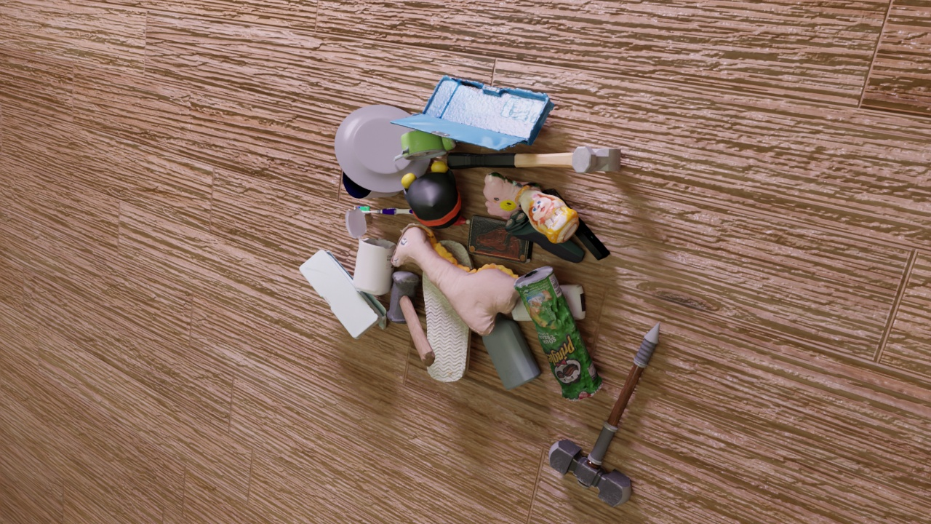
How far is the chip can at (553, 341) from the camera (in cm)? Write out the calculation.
Edge pixels: (532, 270), (587, 397)
Physical size across the view ~ 23.2 cm
Apparent size = sqrt((587 - 532)**2 + (397 - 270)**2) = 138 px
Focal length ~ 670 px
Distance from the camera = focal length * physical size / apparent size = 670 * 23.2 / 138 = 112.6 cm
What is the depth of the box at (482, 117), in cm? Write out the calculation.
Edge pixels: (396, 119), (532, 143)
Physical size across the view ~ 23.4 cm
Apparent size = sqrt((532 - 396)**2 + (143 - 119)**2) = 138 px
Distance from the camera = focal length * physical size / apparent size = 670 * 23.4 / 138 = 113.6 cm
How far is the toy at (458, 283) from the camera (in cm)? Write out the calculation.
Edge pixels: (394, 251), (510, 313)
Physical size across the view ~ 23.7 cm
Apparent size = sqrt((510 - 394)**2 + (313 - 251)**2) = 132 px
Distance from the camera = focal length * physical size / apparent size = 670 * 23.7 / 132 = 120.3 cm
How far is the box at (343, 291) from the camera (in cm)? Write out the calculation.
Edge pixels: (318, 250), (383, 328)
Physical size across the view ~ 20.9 cm
Apparent size = sqrt((383 - 318)**2 + (328 - 250)**2) = 102 px
Distance from the camera = focal length * physical size / apparent size = 670 * 20.9 / 102 = 137.3 cm
